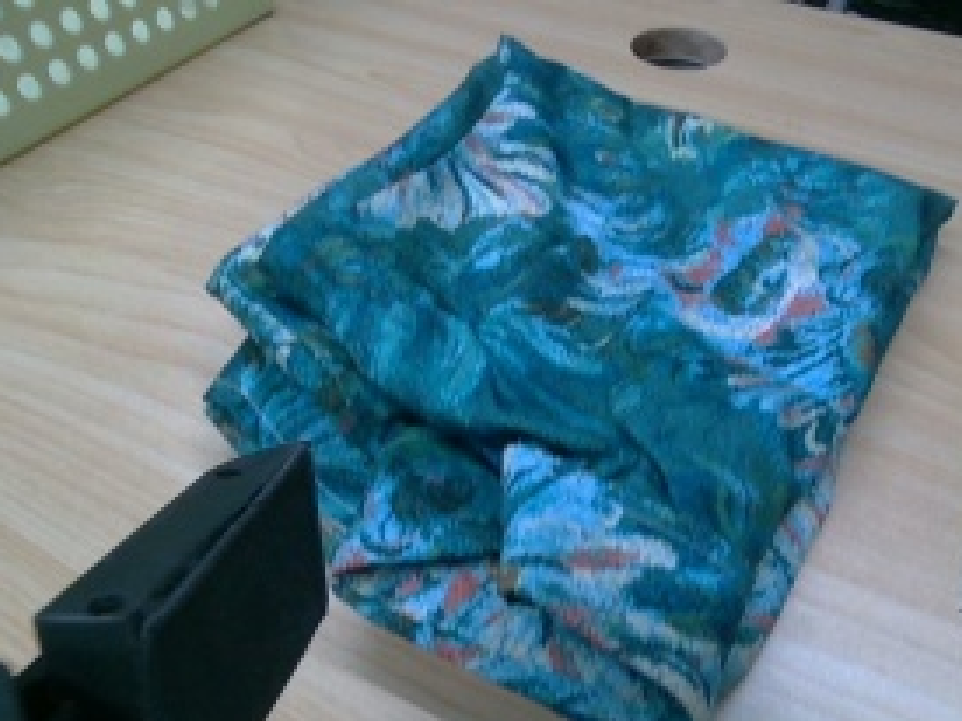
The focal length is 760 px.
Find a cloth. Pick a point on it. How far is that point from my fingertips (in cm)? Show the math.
Where the fingertips would meet: at (629, 464), depth ≈ 11.2 cm
Cloth: at (571, 309), depth ≈ 23.5 cm
Ahead = object depth - fingertip depth = 23.5 - 11.2 = 12.3 cm
Right of the fingertips ≈ -0.8 cm
Down from the fingertips ≈ -4.0 cm
Distance = sqrt(ahead^2 + right^2 + down^2) = sqrt(12.3^2 + (-0.8)^2 + (-4.0)^2) = 13.0 cm
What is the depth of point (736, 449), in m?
0.19
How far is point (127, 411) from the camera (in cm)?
23.4
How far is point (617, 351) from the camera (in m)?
0.22
